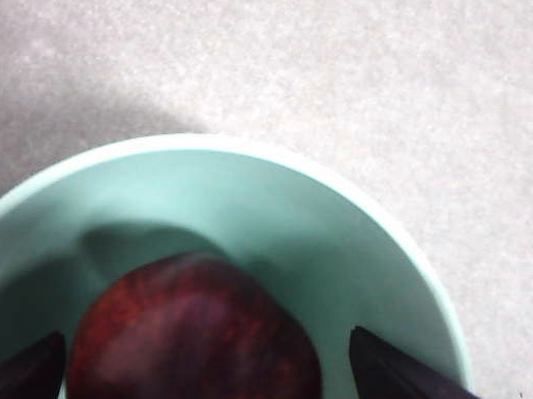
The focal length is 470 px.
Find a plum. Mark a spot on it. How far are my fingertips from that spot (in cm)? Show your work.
Where the fingertips would meet: pixel (213, 343), depth: about 12.3 cm
Plum: pixel (194, 367), depth: about 9.5 cm
Ahead = object depth - fingertip depth = 9.5 - 12.3 = -2.8 cm
Right of the fingertips: about -0.4 cm
Down from the fingertips: about -0.2 cm
Straight-line distance = sqrt(ahead^2 + right^2 + down^2) = sqrt((-2.8)^2 + (-0.4)^2 + (-0.2)^2) = 2.8 cm
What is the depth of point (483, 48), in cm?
17.5
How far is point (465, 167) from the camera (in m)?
0.172
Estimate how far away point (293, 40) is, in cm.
16.5
